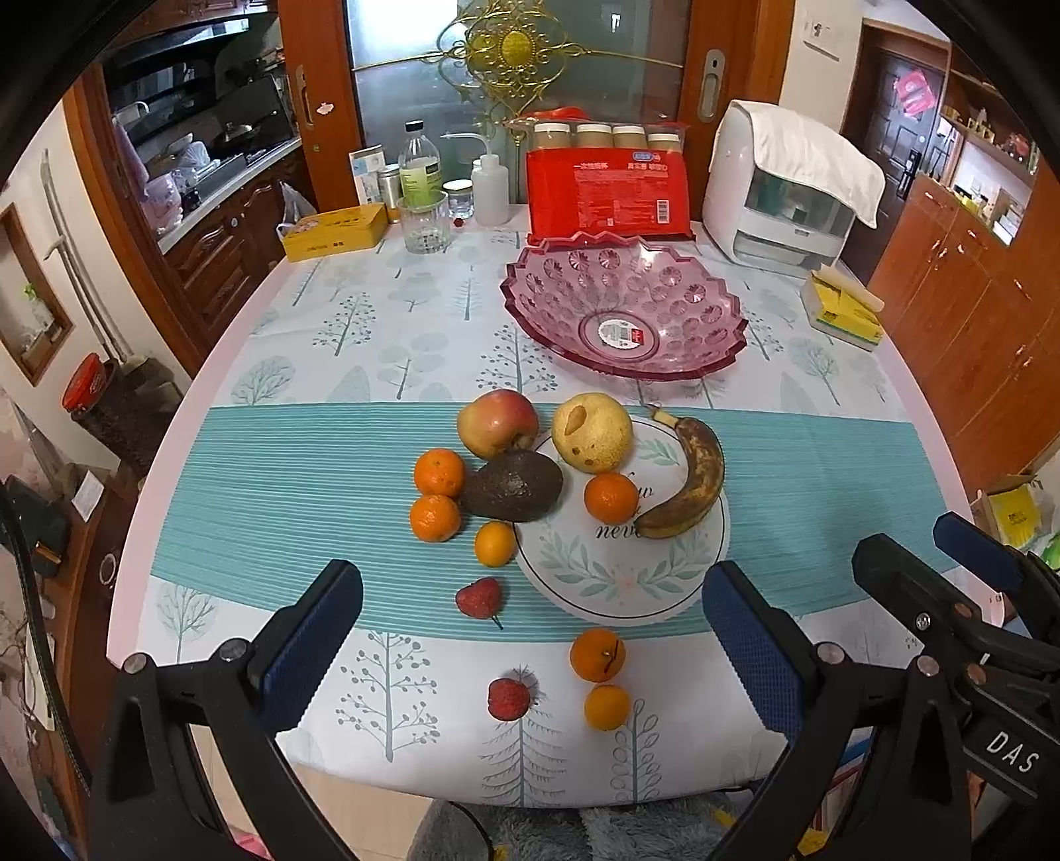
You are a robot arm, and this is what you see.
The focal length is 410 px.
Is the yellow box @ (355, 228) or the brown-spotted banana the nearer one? The brown-spotted banana.
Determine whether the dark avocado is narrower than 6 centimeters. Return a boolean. False
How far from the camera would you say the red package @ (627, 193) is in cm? Roughly 53.4 centimeters.
